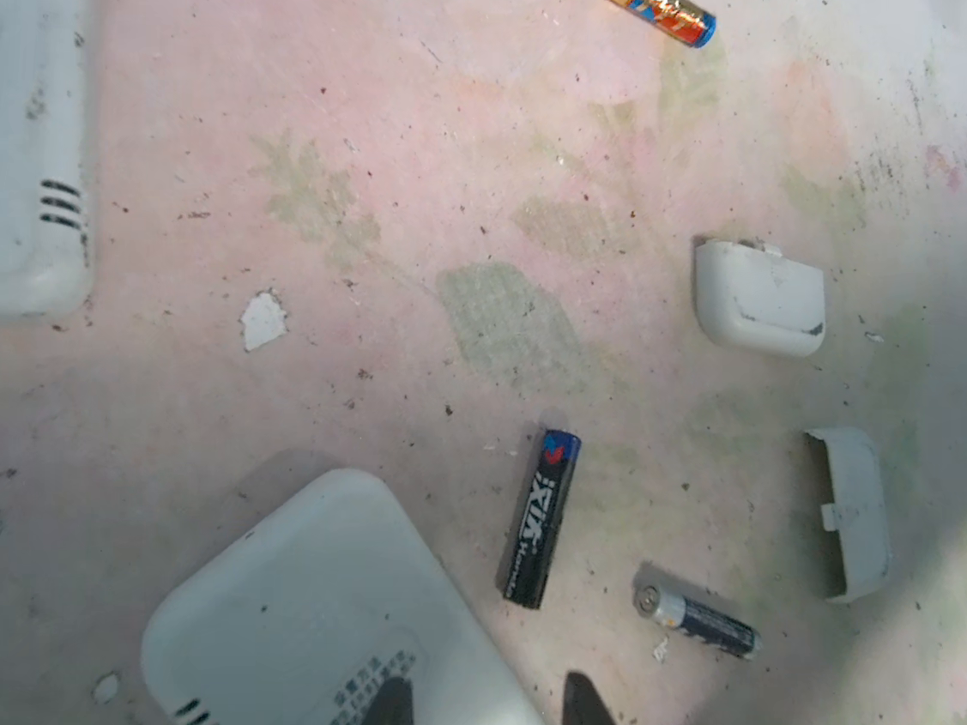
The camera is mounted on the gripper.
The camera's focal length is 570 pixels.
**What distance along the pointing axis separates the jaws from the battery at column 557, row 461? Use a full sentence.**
For the fingertips to be even with the battery at column 557, row 461, the arm must advance 63 mm.

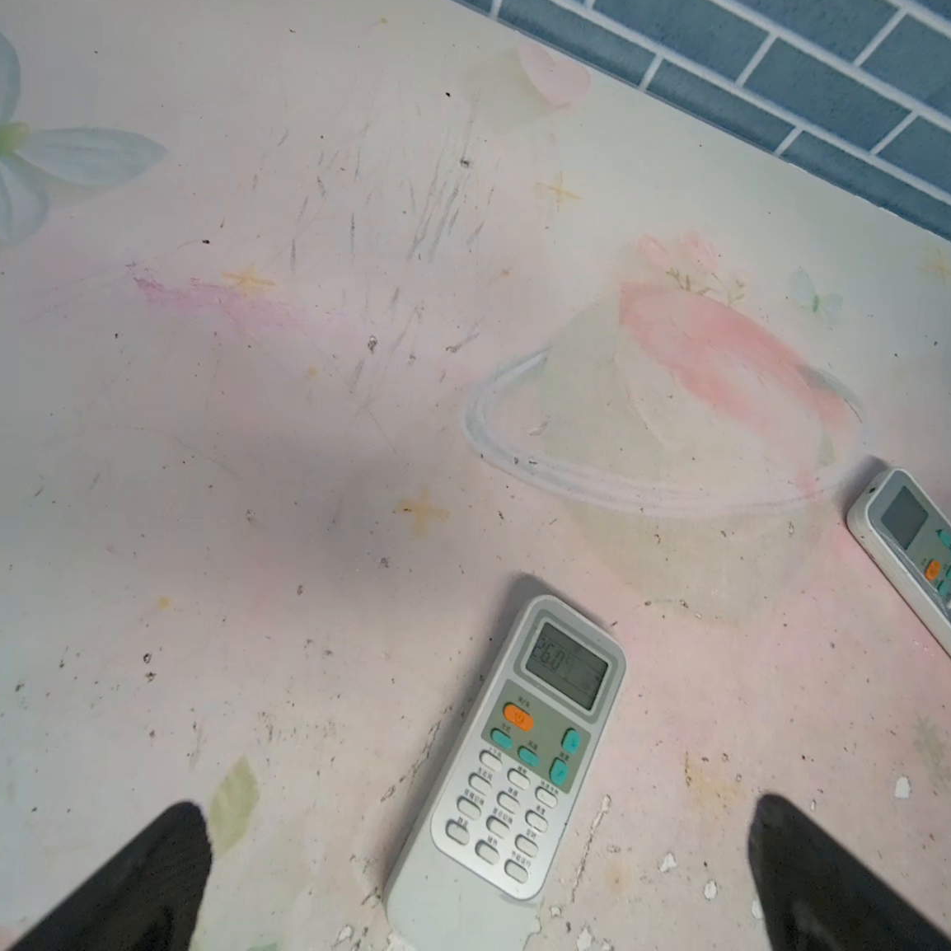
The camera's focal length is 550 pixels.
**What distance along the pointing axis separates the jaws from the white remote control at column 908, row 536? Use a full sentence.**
For the fingertips to be even with the white remote control at column 908, row 536, the arm must advance 220 mm.

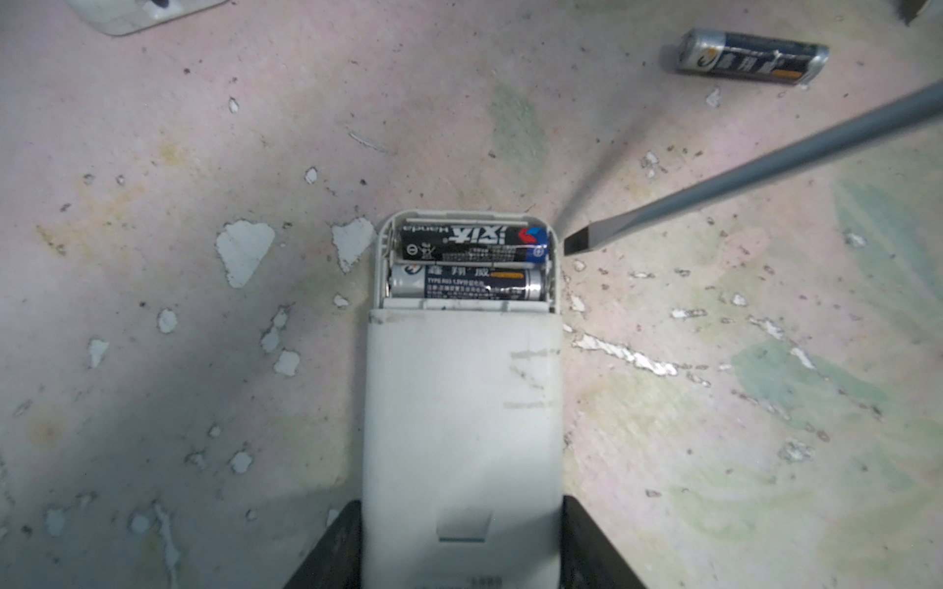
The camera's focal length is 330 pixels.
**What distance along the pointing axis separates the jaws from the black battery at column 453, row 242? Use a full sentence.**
For the fingertips to be even with the black battery at column 453, row 242, the arm must advance 33 mm.

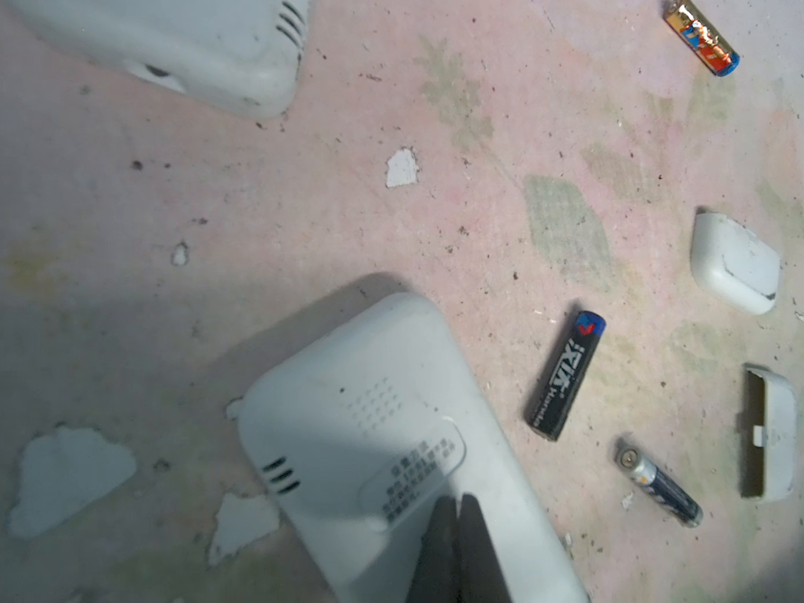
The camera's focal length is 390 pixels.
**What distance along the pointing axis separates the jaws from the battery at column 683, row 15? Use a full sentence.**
For the fingertips to be even with the battery at column 683, row 15, the arm must advance 141 mm.

